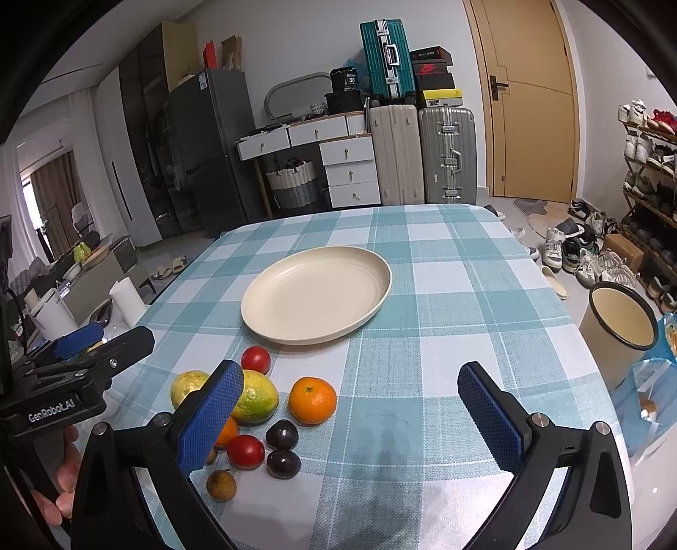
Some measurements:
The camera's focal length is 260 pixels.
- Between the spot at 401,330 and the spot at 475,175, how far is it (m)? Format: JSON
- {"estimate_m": 1.656}
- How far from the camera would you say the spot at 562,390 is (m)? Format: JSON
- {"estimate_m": 0.178}
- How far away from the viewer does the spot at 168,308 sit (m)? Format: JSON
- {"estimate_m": 0.413}
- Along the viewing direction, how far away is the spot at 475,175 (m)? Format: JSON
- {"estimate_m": 1.487}
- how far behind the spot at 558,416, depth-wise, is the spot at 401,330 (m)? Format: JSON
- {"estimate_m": 0.130}
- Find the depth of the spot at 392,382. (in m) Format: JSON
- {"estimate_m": 0.236}
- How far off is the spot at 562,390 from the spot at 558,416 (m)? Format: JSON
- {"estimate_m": 0.031}
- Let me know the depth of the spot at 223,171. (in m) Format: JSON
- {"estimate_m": 1.728}
